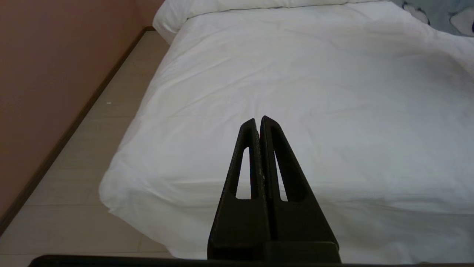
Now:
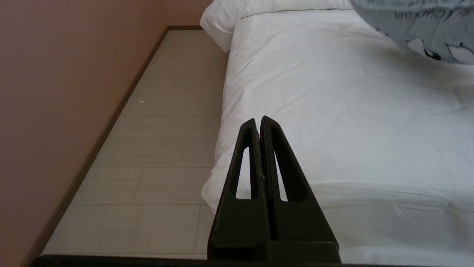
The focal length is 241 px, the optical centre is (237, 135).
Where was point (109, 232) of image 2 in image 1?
[58, 232]
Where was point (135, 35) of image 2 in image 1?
[104, 36]
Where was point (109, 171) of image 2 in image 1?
[67, 172]
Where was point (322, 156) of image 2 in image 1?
[203, 156]
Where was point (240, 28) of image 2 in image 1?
[182, 29]
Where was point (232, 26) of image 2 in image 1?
[179, 27]
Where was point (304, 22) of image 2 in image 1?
[246, 21]
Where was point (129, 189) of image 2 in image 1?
[83, 189]
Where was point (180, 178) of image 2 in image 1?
hidden
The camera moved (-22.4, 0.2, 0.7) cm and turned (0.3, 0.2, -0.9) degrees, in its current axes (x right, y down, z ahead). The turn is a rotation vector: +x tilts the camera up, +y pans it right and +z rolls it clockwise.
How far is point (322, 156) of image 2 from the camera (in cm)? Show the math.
In image 1: (203, 156)
Lens distortion: small
Without the rotation = (203, 156) rotated by (-0.3, -0.2, 0.9) degrees = (202, 157)
Disparity in x = 202 - 322 = -120 px
Pixels from centre = 202 - 237 = -35 px
Depth = (focal length * move right - pixels from centre * move ahead) / disparity = (241 * (-22.4) - (-35) * 0.7) / (-120) = (-5398.4 - (-24.5)) / (-120) = -5373.9 / (-120) = 44.8 cm
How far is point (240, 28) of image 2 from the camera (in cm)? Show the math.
In image 1: (182, 29)
Lens distortion: small
Without the rotation = (182, 29) rotated by (-0.3, -0.2, 0.9) degrees = (183, 30)
Disparity in x = 183 - 240 = -57 px
Pixels from centre = 183 - 237 = -54 px
Depth = (focal length * move right - pixels from centre * move ahead) / disparity = (241 * (-22.4) - (-54) * 0.7) / (-57) = (-5398.4 - (-37.8)) / (-57) = -5360.6 / (-57) = 94.0 cm
